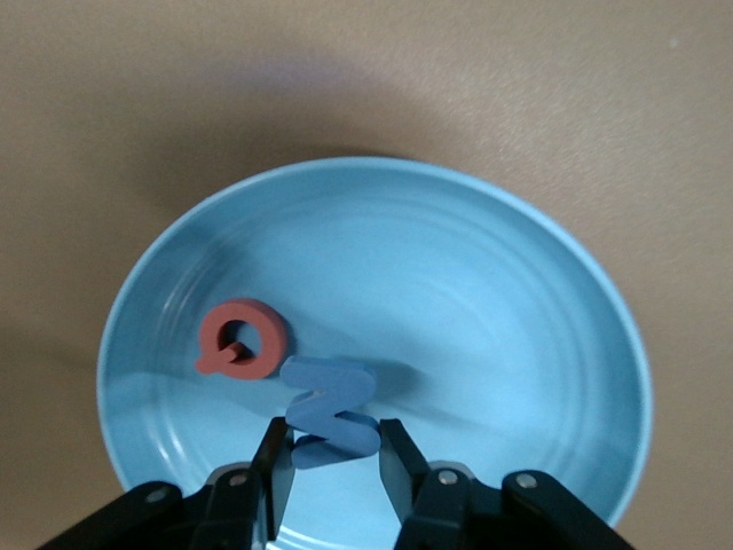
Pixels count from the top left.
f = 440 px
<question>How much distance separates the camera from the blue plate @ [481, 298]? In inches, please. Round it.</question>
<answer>6 inches</answer>
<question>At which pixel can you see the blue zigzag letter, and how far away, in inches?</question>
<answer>[330, 418], 6 inches</answer>
